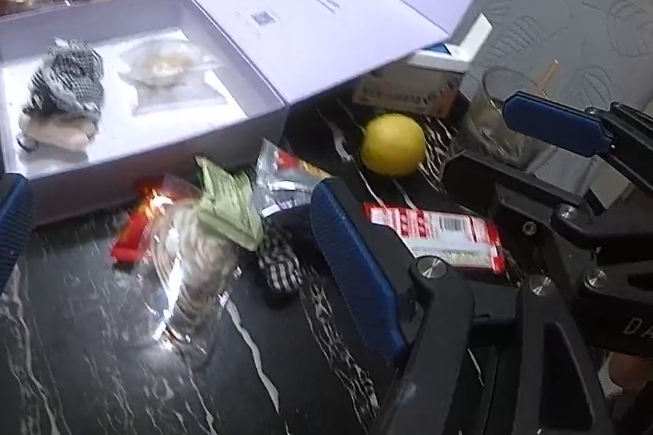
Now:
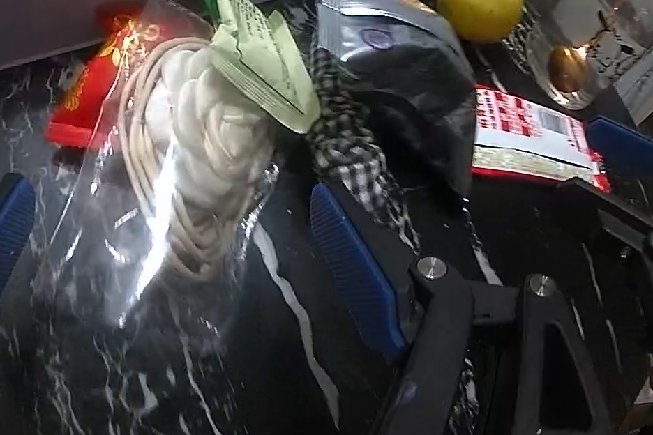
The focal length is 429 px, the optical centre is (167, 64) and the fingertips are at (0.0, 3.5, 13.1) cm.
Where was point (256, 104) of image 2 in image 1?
[224, 236]
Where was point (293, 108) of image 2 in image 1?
[247, 236]
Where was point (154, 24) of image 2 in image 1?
[168, 193]
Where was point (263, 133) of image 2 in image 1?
[229, 250]
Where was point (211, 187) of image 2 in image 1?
[199, 278]
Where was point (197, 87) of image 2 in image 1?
[192, 228]
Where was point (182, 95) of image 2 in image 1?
[183, 233]
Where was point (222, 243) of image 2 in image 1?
[207, 308]
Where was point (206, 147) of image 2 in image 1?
[196, 258]
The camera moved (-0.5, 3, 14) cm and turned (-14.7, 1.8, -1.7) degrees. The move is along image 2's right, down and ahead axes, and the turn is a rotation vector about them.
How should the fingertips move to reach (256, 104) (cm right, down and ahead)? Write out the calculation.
Same point in image 1: (224, 236)
Lens distortion: too large to triangulate
Estimated depth ≈ 16.0 cm
Right of the camera = (x − centre x) × depth / focal length = (256 − 167) × 16.0 / 429 = 3.3 cm
Down from the camera = (y − centre y) × depth / focal length = (104 − 64) × 16.0 / 429 = 1.5 cm
From the fingertips = (right, down, depth) − fingertips = (3.3, 1.5, 16.0) − (0.0, 3.5, 13.1) = (3.3, -2.0, 2.9) cm
Between the fingers? no
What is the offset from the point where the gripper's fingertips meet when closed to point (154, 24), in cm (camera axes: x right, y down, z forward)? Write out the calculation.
Same point in image 1: (168, 193)
Lens distortion: too large to triangulate
Estimated depth ≈ 16.8 cm
Right of the camera = (x − centre x) × depth / focal length = (154 − 167) × 16.8 / 429 = -0.5 cm
Down from the camera = (y − centre y) × depth / focal length = (24 − 64) × 16.8 / 429 = -1.6 cm
From the fingertips = (right, down, depth) − fingertips = (-0.5, -1.6, 16.8) − (0.0, 3.5, 13.1) = (-0.5, -5.1, 3.7) cm
Between the fingers? no
